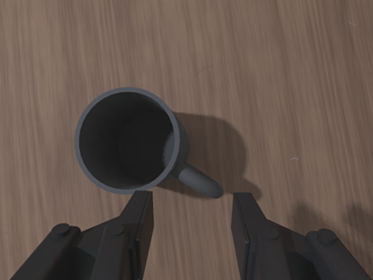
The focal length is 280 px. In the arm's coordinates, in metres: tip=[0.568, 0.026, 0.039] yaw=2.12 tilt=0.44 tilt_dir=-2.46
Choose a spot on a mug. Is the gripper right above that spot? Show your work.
Mug: at (136, 144)
Spot straight below the gripper: (200, 189)
Error right in the picture ≈ -0.059 m
Error up in the picture ≈ 0.030 m
Picture right, in the arm's axes = (cos(yaw), sin(yaw)) = (cos(2.12), sin(2.12)) = (-0.522, 0.853)
Picture up, in the arm's axes = (-sin(yaw), cos(yaw)) = (-0.853, -0.522)
Move = error right × picture right + error up × picture up = -0.059 × (-0.522, 0.853) + 0.030 × (-0.853, -0.522) = (0.005, -0.066) m
New position = tip + move = (0.568, 0.026) + (0.005, -0.066) = (0.573, -0.040) m
Length of the move = √(0.005² + (-0.066)²) = 0.066 m
Lined up (within 0.02 m)? 0.066 ≥ 0.02, so no
